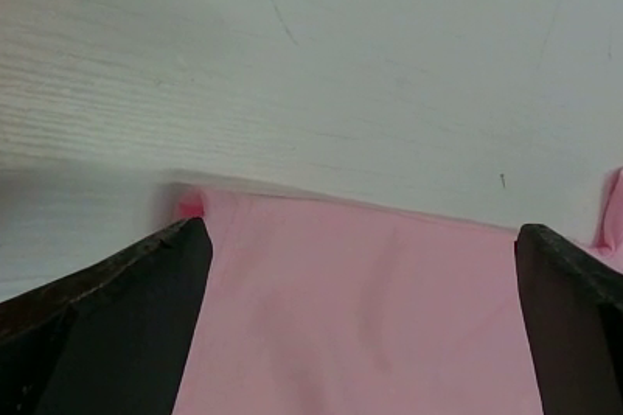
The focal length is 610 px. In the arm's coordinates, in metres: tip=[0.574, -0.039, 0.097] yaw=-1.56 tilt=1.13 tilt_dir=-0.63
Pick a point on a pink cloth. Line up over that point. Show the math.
Pink cloth: at (359, 390)
Where the gripper would land: (188, 209)
Offset right in the image ≈ 0.087 m
Offset up in the image ≈ -0.091 m
Image right, in the arm's axes = (cos(yaw), sin(yaw)) = (cos(-1.56), sin(-1.56)) = (0.011, -1.000)
Image up, in the arm's axes = (-sin(yaw), cos(yaw)) = (1.000, 0.011)
Move = offset right × image right + offset up × image up = 0.087 × (0.011, -1.000) + (-0.091) × (1.000, 0.011) = (-0.090, -0.088) m
Target = tip + move = (0.574, -0.039) + (-0.090, -0.088) = (0.484, -0.127) m
Distance to move = √((-0.090)² + (-0.088)²) = 0.126 m
Lined up before the move (within 0.02 m)? 0.126 ≥ 0.02, so no
